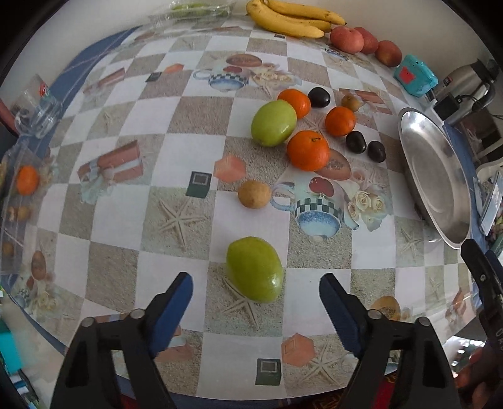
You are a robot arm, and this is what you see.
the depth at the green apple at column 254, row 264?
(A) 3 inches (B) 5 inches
B
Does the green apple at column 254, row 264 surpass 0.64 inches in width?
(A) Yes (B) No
A
